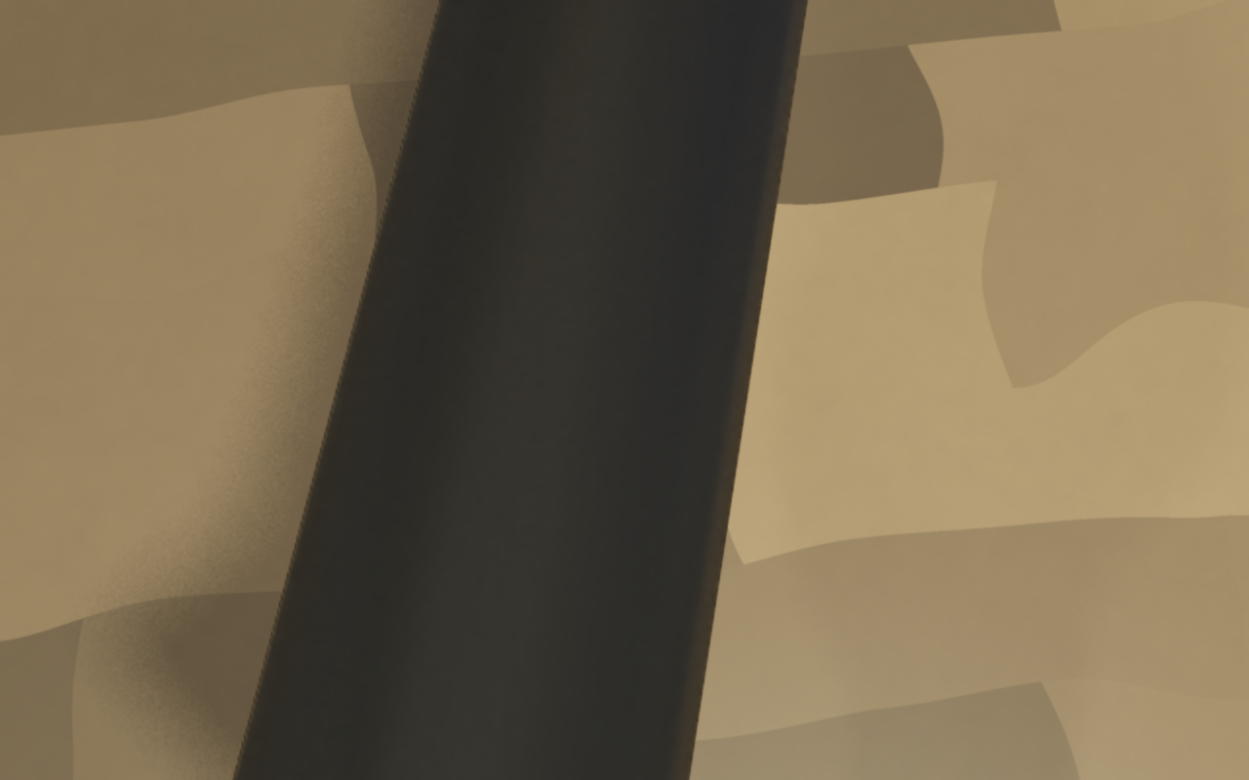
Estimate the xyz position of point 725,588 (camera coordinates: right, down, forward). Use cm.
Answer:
(2.1, 4.1, 46.6)

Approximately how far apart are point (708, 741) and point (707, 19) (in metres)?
0.260

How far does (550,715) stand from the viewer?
18.4 cm

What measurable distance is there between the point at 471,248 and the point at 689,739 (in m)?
0.049

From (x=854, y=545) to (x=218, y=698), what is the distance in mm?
136

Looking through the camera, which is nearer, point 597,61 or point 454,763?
point 454,763

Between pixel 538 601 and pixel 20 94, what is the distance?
1.081ft

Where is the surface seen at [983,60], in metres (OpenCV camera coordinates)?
(0.078, -0.071, 0.484)

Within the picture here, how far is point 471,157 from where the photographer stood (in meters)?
0.214

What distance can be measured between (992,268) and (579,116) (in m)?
0.275

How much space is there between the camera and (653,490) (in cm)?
19.8

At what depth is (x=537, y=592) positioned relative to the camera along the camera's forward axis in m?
0.188

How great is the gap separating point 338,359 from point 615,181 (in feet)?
0.885

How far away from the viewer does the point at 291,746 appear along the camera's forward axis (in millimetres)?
185

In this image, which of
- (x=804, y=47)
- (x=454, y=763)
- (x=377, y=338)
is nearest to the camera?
(x=454, y=763)

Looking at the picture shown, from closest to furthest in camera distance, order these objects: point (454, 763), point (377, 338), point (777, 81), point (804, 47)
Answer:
point (454, 763)
point (377, 338)
point (777, 81)
point (804, 47)

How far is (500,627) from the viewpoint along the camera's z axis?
18.6 cm

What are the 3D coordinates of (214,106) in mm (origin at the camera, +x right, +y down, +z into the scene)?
(-88, -61, 482)

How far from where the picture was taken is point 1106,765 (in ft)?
1.509

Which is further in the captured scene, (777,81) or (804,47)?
(804,47)

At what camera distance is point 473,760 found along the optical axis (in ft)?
0.591

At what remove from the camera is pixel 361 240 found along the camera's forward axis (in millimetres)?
478
